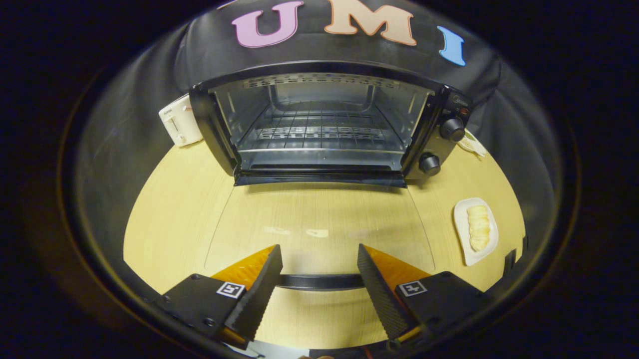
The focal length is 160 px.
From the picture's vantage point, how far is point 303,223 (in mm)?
220

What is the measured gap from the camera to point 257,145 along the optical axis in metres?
0.274

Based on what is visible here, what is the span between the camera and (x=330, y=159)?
263 millimetres

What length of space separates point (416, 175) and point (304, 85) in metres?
0.345

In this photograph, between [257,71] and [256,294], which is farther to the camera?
[257,71]

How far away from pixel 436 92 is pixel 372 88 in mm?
271

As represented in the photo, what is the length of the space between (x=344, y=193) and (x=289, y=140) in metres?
0.152

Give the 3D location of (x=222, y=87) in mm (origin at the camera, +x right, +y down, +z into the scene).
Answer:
(-111, -125, 121)

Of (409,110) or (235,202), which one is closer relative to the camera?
(409,110)

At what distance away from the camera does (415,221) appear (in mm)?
221

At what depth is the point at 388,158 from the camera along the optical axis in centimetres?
25.3

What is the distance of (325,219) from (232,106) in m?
0.226

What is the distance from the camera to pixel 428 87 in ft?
0.387

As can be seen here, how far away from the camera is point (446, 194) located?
0.822 ft

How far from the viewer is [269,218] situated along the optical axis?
223 millimetres

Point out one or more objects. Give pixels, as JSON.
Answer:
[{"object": "white plate", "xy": [463, 224]}]

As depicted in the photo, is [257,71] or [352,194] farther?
[352,194]

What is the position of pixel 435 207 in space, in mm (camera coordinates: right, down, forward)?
(195, 43, 234)
